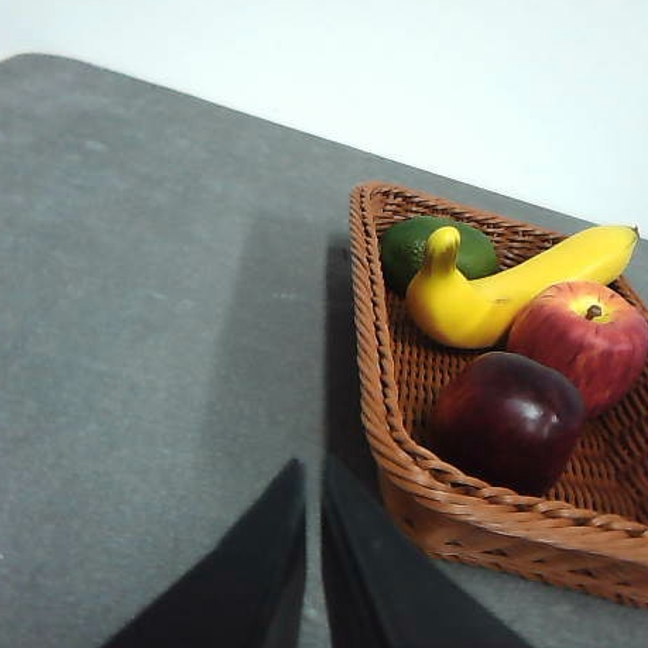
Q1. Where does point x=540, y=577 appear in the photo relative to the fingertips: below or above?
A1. Below

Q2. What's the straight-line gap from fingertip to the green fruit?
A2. 30.1 centimetres

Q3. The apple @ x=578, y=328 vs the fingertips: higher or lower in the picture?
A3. Higher

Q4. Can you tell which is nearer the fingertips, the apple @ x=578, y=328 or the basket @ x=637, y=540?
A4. The basket

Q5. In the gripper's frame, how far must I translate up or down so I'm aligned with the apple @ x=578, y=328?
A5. Down 4.8 centimetres

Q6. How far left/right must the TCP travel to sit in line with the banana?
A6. Right 7.9 centimetres

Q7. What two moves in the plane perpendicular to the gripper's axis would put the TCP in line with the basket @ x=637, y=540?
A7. Right 11.1 centimetres, down 7.8 centimetres

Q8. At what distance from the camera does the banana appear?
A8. 35.3 centimetres

